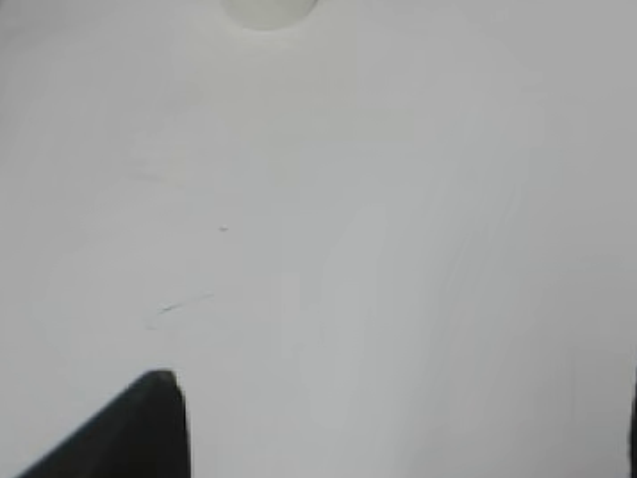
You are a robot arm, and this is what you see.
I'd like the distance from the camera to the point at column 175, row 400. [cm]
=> 11.7
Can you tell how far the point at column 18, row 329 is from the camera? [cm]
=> 39.7
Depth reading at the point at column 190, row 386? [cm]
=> 37.2
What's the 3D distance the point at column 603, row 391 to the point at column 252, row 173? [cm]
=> 19.6
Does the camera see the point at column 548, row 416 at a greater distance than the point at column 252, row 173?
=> no
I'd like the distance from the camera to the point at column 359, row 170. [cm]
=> 43.0
